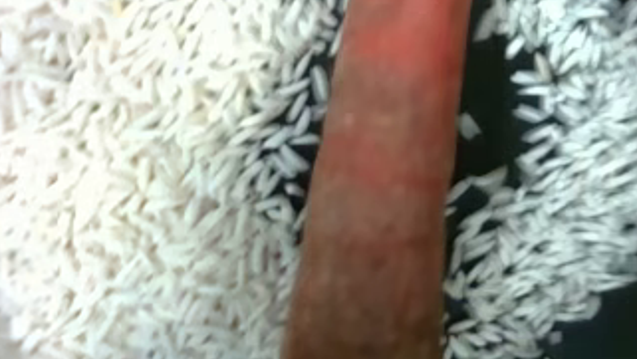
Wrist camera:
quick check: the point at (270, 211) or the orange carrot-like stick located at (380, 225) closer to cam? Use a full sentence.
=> Checking the point at (270, 211) against the orange carrot-like stick located at (380, 225), the one with less depth is the orange carrot-like stick located at (380, 225).
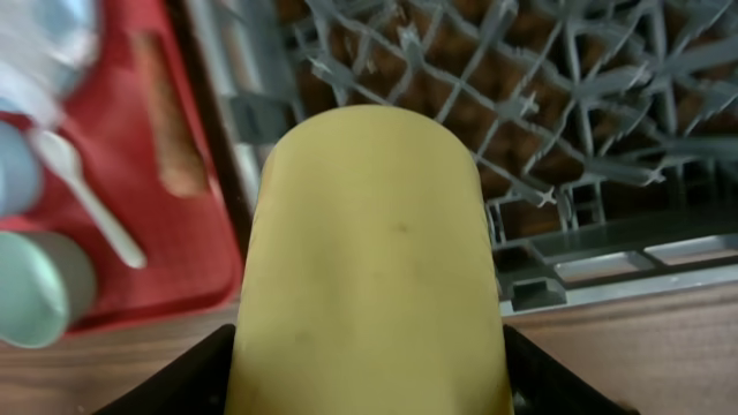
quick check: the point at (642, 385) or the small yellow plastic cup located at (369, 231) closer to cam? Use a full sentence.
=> Checking the point at (642, 385) against the small yellow plastic cup located at (369, 231), the one with less depth is the small yellow plastic cup located at (369, 231).
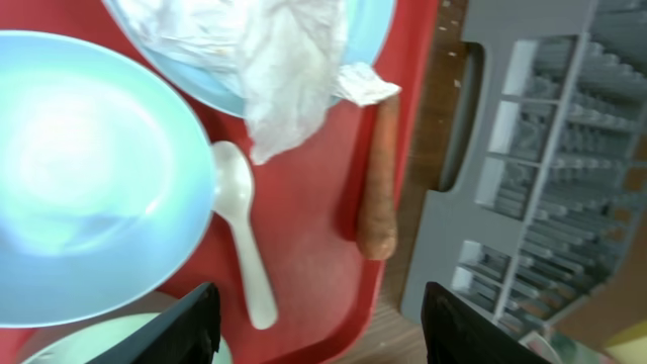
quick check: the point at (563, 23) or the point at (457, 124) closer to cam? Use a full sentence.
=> Checking the point at (563, 23) against the point at (457, 124), the one with less depth is the point at (563, 23).
